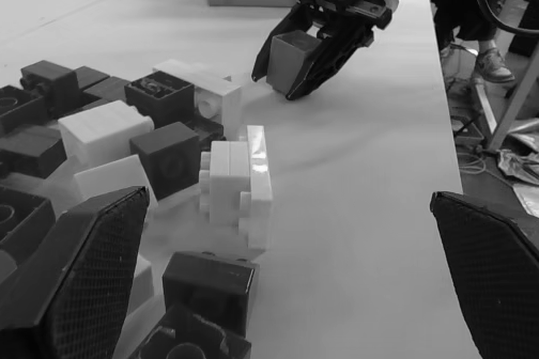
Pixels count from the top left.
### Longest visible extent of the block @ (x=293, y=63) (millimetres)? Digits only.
47

